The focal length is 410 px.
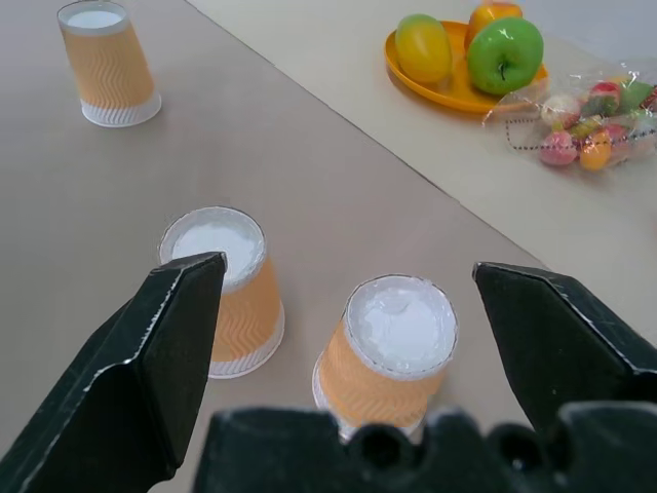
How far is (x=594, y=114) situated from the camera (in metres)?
0.404

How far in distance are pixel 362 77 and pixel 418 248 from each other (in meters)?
0.253

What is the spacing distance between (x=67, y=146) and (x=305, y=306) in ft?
0.865

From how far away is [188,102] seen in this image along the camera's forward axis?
0.418m

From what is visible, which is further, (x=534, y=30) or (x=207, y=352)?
(x=534, y=30)

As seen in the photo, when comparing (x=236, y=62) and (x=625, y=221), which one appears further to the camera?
(x=236, y=62)

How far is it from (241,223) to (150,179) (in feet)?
0.563

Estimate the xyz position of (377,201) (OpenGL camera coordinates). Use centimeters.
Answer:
(4.6, 3.7, -35.2)

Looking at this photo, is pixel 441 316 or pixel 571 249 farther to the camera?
pixel 571 249

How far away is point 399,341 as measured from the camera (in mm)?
177

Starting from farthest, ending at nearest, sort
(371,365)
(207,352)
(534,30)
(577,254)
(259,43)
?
(259,43) > (534,30) > (577,254) > (371,365) > (207,352)

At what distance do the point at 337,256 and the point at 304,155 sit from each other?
0.392 ft

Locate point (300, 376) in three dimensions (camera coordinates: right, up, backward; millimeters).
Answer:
(-14, -81, -249)

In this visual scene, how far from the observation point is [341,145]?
1.301ft

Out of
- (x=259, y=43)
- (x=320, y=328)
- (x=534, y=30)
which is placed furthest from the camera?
(x=259, y=43)

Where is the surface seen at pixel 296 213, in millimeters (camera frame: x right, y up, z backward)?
(-23, 25, -334)

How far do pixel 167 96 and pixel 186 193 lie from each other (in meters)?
0.149

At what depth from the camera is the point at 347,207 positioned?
13.53 inches

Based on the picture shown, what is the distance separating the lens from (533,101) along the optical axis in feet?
1.338

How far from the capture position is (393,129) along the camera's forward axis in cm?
41.9

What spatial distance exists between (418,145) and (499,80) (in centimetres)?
12.7

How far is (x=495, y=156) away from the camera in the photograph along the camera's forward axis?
40.4 cm

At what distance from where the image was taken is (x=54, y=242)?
0.293 metres
